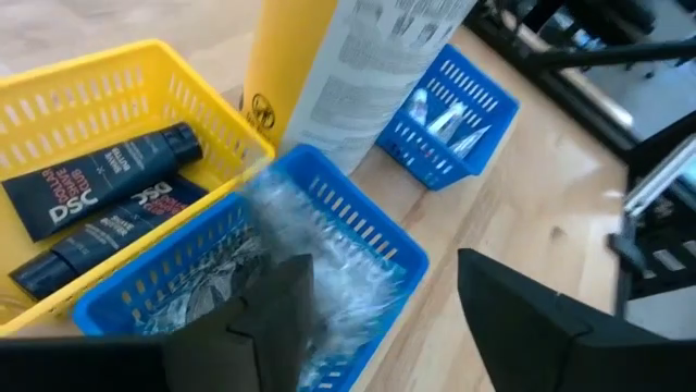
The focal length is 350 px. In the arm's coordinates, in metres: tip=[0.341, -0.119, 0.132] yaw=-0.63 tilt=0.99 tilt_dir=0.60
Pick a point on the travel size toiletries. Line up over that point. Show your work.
Travel size toiletries: at (450, 114)
Spot straight below the gripper: (264, 339)
Error right in the image ≈ 0.162 m
Error up in the image ≈ 0.236 m
Image right, in the arm's axes = (cos(yaw), sin(yaw)) = (cos(-0.63), sin(-0.63)) = (0.808, -0.589)
Image up, in the arm's axes = (-sin(yaw), cos(yaw)) = (0.589, 0.808)
Move = error right * image right + error up * image up = 0.162 * (0.808, -0.589) + 0.236 * (0.589, 0.808) = (0.270, 0.095) m
Target = tip + move = (0.341, -0.119) + (0.270, 0.095) = (0.611, -0.024) m
Length of the move = sqrt(0.270^2 + 0.095^2) = 0.286 m
Lined up to begin with (within 0.02 m)? 0.286 >= 0.02, so no
